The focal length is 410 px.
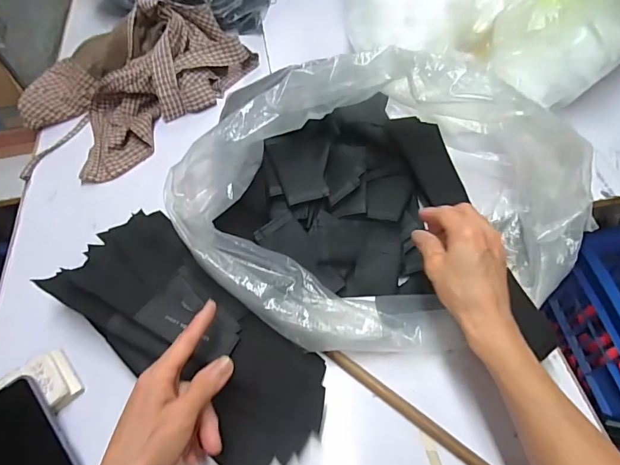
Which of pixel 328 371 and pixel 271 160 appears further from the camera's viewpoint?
pixel 271 160

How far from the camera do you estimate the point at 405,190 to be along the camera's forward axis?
51.5 cm

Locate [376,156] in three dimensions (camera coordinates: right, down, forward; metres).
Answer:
(0.086, -0.099, 0.530)

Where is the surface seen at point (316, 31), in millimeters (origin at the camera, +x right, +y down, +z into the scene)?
(13, -375, 761)

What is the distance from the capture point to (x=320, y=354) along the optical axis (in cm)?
43.6

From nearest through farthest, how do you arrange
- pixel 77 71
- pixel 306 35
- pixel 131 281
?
1. pixel 131 281
2. pixel 77 71
3. pixel 306 35

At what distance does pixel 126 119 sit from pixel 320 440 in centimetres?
53.5

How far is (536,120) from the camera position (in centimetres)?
39.3

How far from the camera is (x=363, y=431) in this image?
0.40 metres

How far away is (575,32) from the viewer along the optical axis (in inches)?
20.60

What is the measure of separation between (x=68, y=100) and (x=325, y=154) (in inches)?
18.23

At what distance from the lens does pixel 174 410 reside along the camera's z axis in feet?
1.02

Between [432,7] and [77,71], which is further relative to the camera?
[77,71]

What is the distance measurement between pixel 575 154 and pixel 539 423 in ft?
0.87

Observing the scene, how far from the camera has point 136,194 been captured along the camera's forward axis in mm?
592

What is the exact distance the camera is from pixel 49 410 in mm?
401

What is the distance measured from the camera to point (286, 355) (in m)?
0.44

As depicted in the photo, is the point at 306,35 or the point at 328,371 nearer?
the point at 328,371

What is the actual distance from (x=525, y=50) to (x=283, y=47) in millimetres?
395

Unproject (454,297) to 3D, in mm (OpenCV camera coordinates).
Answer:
(119, 54, 338)

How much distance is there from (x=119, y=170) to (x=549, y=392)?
0.58 meters

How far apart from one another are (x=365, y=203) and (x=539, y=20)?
0.33 meters

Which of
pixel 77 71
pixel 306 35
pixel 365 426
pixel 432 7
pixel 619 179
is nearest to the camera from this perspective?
pixel 365 426
